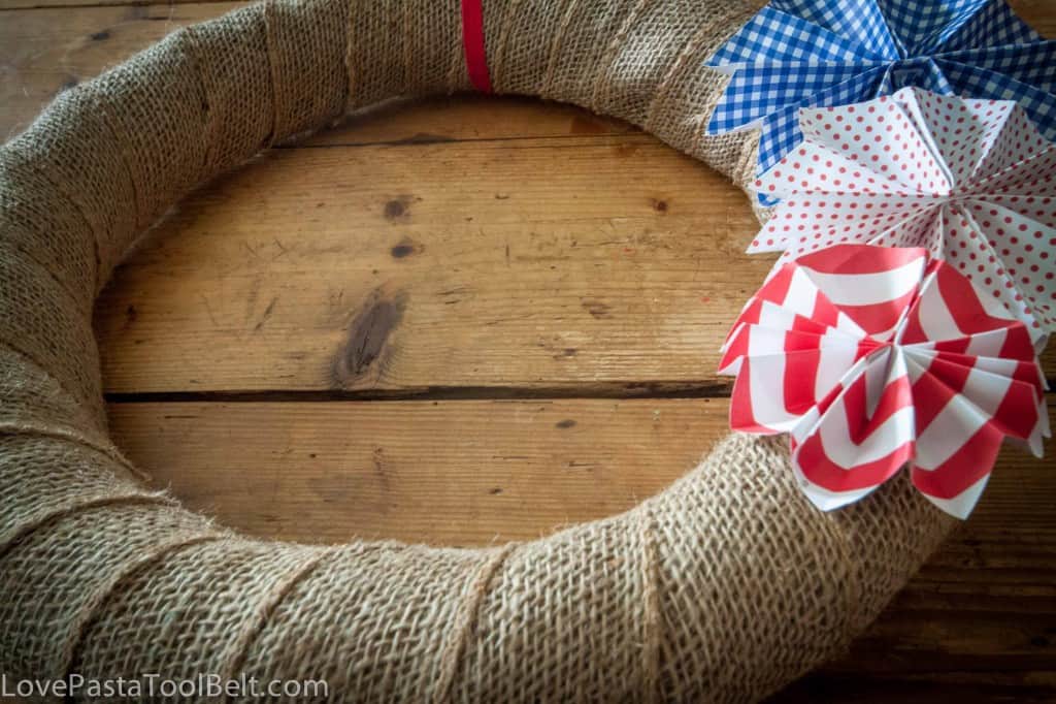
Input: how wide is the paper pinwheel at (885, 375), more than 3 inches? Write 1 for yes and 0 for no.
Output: 1
